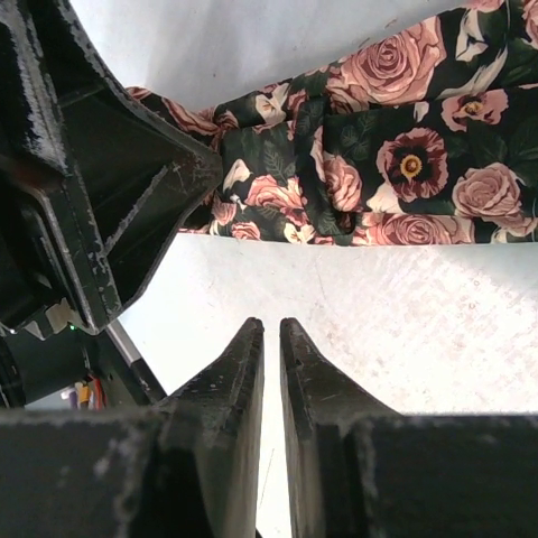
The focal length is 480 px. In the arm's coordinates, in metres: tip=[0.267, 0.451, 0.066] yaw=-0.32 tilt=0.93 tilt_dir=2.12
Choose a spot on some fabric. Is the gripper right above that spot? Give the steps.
Fabric: pixel (530, 122)
Where the gripper would land: (373, 281)
Offset right in the picture ≈ 0.053 m
Offset up in the picture ≈ 0.061 m
Picture right, in the arm's axes = (cos(yaw), sin(yaw)) = (cos(-0.32), sin(-0.32)) = (0.949, -0.315)
Picture up, in the arm's axes = (-sin(yaw), cos(yaw)) = (0.315, 0.949)
Move = offset right * picture right + offset up * picture up = 0.053 * (0.949, -0.315) + 0.061 * (0.315, 0.949) = (0.070, 0.041) m
Target = tip + move = (0.267, 0.451) + (0.070, 0.041) = (0.337, 0.492) m
Distance to move = sqrt(0.070^2 + 0.041^2) = 0.081 m
Lined up (within 0.02 m)? 0.081 >= 0.02, so no
